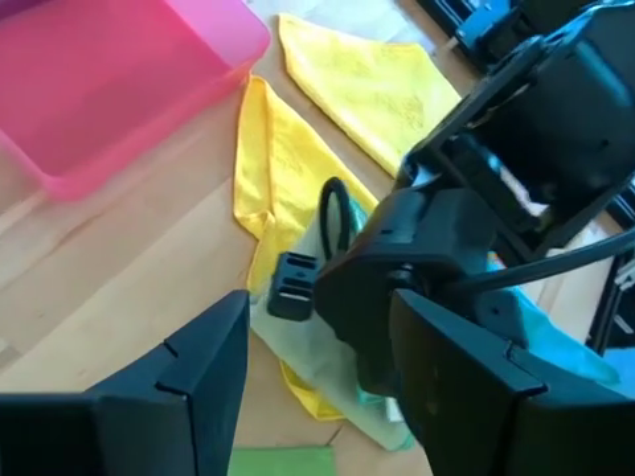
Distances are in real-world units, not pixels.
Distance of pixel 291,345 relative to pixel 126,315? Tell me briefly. Somewhere around 14.2cm.
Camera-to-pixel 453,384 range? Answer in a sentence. The depth is 7.3cm.
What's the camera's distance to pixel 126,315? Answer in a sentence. It's 33.8cm away.
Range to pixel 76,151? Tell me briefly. 35.9cm.
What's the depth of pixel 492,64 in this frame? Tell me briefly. Estimated at 65.4cm.
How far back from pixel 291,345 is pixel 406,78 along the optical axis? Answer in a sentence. Pixel 406,78 sits 19.9cm further back.
